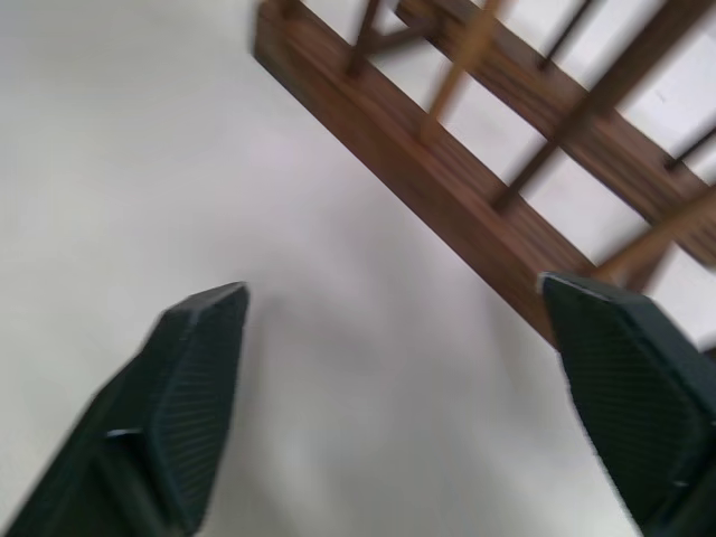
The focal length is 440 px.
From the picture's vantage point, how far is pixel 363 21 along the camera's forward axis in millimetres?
150

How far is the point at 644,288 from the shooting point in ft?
0.55

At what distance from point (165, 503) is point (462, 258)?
0.12 meters

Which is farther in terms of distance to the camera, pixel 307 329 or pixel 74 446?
pixel 307 329

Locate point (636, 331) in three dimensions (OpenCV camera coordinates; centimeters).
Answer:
(4.5, 1.0, 6.9)

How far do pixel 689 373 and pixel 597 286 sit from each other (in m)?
0.03

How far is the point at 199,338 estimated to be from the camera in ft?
0.24

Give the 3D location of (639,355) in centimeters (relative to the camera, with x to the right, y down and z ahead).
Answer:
(4.4, 1.3, 6.7)

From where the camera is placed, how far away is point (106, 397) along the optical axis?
0.06m

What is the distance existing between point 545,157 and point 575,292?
5.7 cm

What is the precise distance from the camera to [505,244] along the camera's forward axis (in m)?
0.15

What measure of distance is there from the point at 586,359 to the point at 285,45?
158 mm

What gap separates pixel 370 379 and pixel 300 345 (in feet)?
0.07

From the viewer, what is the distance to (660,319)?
6.9cm

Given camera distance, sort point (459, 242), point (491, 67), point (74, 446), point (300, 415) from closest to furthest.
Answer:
point (74, 446) → point (300, 415) → point (459, 242) → point (491, 67)

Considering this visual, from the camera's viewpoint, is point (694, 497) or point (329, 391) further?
point (329, 391)

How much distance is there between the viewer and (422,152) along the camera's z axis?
158mm

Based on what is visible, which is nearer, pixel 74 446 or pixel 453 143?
pixel 74 446

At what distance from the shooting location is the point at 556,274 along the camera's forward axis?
0.10m

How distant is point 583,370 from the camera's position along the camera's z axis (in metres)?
0.08

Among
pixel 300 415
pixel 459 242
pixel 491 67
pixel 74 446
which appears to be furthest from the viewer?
pixel 491 67

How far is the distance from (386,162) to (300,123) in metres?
0.04

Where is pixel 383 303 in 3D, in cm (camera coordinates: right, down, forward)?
(1.0, 1.2, 14.5)
